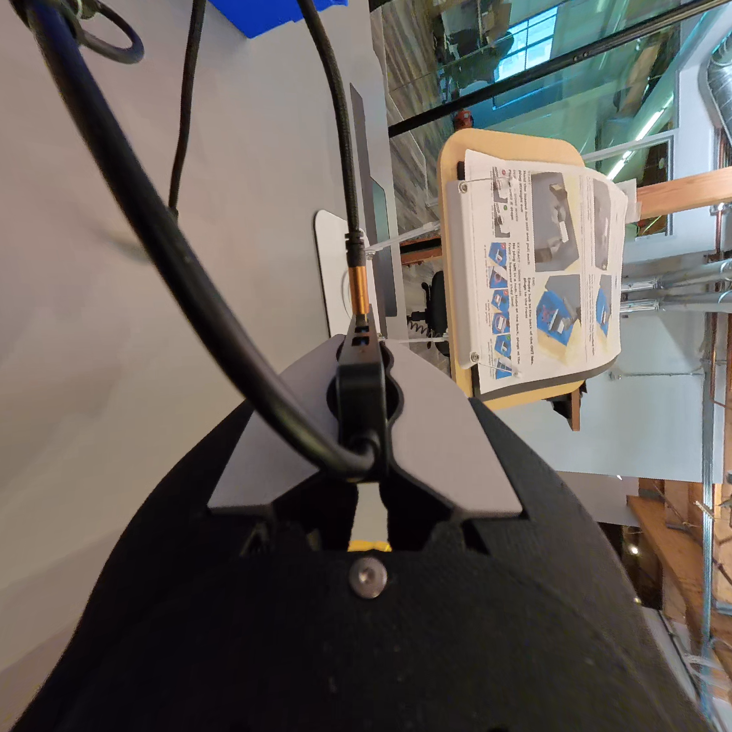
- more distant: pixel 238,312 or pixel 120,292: pixel 238,312
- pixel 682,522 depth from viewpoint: 4.82m
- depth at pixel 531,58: 4.32m
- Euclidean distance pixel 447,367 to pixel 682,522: 4.59m
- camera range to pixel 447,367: 4.24m
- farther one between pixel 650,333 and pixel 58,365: pixel 650,333
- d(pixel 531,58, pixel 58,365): 6.50m
